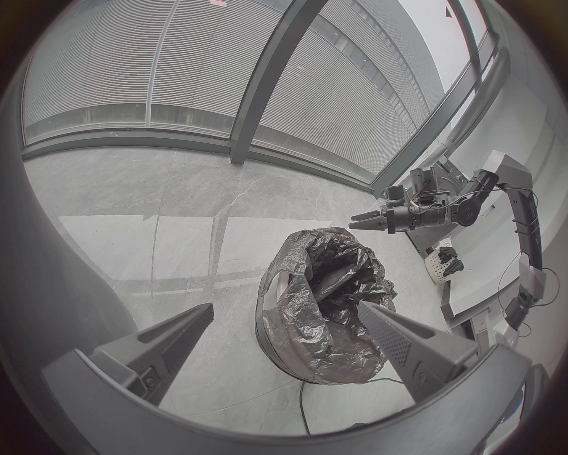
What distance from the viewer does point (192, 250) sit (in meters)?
0.367

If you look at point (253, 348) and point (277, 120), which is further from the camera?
point (277, 120)

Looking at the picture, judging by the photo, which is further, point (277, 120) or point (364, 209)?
point (364, 209)

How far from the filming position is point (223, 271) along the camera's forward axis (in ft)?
1.236

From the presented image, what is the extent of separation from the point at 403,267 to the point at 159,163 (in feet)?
4.815

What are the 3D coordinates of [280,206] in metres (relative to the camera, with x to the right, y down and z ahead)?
(-0.016, -0.089, 0.645)

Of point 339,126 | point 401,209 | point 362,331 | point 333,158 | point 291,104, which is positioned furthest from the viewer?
point 333,158

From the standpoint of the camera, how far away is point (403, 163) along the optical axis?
1.194 meters

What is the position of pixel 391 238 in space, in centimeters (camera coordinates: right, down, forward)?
(83.8, 8.1, 104.4)

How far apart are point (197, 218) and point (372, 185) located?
166.7cm

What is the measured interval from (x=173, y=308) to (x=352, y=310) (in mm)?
387

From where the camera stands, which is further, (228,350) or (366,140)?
(366,140)

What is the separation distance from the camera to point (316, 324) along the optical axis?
14.5cm

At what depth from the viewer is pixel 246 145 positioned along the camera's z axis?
2.091ft

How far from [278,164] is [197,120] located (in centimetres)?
51.0

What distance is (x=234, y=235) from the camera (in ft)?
1.499

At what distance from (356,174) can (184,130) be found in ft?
4.481

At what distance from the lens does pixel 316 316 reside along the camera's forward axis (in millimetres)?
149

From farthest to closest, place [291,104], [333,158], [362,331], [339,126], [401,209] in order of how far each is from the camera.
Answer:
[333,158], [339,126], [291,104], [401,209], [362,331]

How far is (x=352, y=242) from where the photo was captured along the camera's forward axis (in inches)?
10.71

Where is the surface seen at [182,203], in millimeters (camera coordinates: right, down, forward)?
(-328, -80, 433)

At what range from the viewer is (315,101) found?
2.190 ft

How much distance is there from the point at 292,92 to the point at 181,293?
91.6 cm
